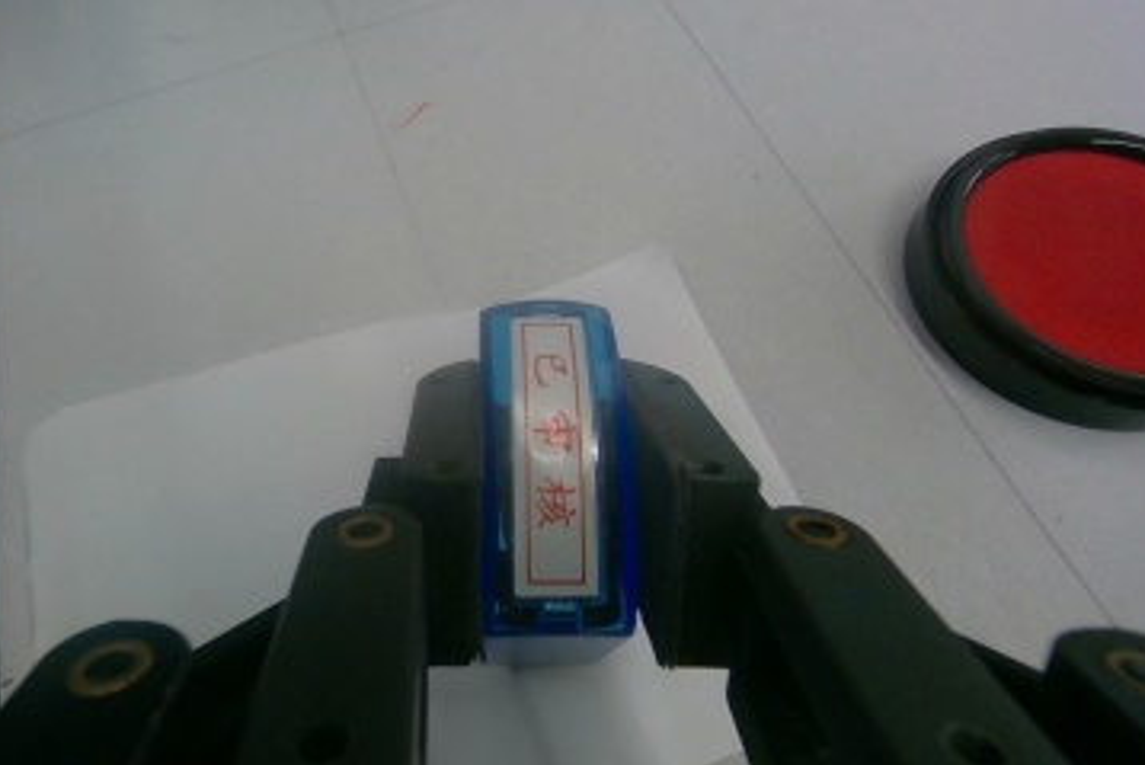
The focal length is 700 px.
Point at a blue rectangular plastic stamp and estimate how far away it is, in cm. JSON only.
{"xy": [558, 558], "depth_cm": 8.7}
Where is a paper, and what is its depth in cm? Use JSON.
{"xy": [187, 472], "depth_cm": 14.9}
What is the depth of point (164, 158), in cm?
18.9
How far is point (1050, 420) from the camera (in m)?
0.141
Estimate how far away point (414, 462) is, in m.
0.079
